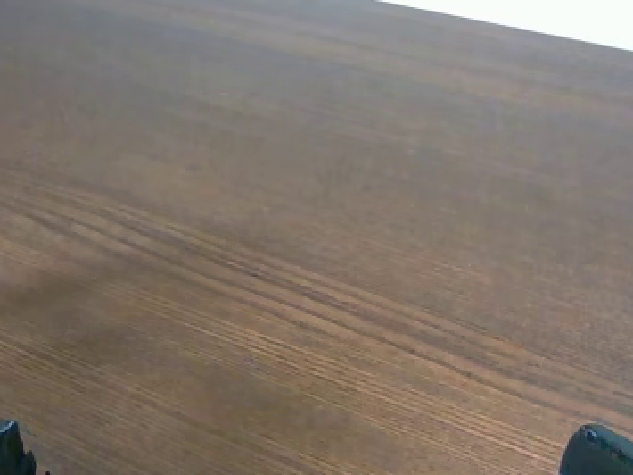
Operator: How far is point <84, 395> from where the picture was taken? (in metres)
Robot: Somewhere near 0.252 metres.
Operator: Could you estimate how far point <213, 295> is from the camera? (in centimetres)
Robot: Roughly 29.8 centimetres from the viewpoint.
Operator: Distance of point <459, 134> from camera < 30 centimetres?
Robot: No.
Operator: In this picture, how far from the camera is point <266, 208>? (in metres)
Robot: 0.351 metres.
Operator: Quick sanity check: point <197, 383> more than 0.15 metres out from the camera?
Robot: Yes.
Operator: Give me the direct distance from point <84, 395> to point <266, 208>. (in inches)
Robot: It's about 5.9 inches.
